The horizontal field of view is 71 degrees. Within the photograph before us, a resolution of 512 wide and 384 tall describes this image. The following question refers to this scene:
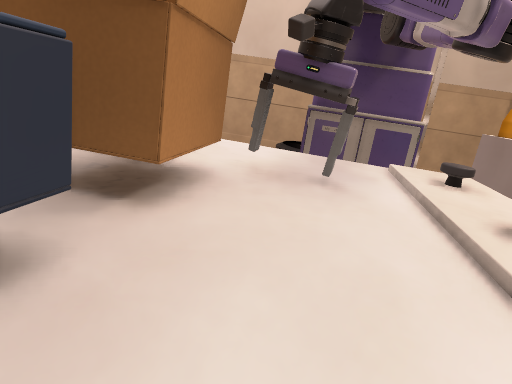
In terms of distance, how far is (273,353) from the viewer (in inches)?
6.67

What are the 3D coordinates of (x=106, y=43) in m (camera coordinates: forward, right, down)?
(0.293, -0.123, -0.122)

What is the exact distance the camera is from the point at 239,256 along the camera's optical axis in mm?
262

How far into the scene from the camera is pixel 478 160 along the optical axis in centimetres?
142.4

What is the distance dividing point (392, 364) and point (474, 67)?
3.103 m

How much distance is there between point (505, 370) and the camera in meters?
0.183

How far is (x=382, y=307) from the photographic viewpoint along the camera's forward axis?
0.224 meters

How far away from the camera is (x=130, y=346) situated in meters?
0.160

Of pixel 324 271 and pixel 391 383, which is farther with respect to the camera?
pixel 324 271

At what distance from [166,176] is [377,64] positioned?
1.312 metres

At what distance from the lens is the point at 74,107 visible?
312mm

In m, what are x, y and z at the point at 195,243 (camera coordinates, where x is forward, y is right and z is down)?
(0.273, -0.046, 0.039)

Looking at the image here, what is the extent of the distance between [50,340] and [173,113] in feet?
0.700

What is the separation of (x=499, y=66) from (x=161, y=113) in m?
3.110

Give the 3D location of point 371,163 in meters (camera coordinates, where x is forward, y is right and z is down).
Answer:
(1.567, 0.508, -0.125)

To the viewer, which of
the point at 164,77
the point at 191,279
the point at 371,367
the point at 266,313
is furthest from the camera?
the point at 164,77

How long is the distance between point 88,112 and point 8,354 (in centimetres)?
21.9

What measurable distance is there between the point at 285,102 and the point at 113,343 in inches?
115.43

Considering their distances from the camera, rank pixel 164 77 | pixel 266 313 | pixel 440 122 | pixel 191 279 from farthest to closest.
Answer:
pixel 440 122 → pixel 164 77 → pixel 191 279 → pixel 266 313

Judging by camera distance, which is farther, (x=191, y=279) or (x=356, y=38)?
(x=356, y=38)

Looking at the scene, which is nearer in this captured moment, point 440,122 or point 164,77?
point 164,77

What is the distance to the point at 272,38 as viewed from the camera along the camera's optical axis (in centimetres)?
285.8

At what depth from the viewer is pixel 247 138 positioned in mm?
3090
